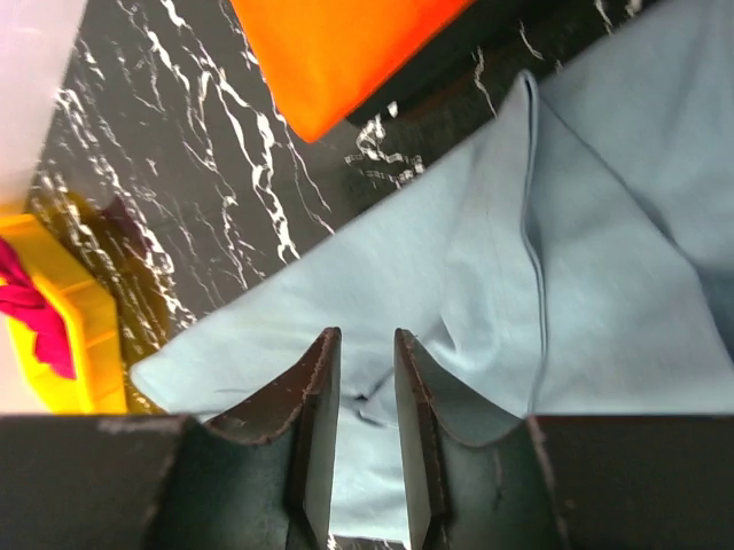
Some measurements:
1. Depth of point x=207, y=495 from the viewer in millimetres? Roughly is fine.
Looks like 44 millimetres.
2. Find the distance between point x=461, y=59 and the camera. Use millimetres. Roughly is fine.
Looks like 200 millimetres.
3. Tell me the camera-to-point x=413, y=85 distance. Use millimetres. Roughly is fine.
210 millimetres or so.
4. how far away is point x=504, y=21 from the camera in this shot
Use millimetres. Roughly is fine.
Looks like 179 millimetres.
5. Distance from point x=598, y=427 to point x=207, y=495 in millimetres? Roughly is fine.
Close to 36 millimetres.
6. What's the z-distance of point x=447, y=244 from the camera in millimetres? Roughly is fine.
The depth is 235 millimetres.
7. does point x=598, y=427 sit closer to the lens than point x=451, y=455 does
Yep.
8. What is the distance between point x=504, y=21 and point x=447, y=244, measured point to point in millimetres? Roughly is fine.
Somewhere around 103 millimetres.
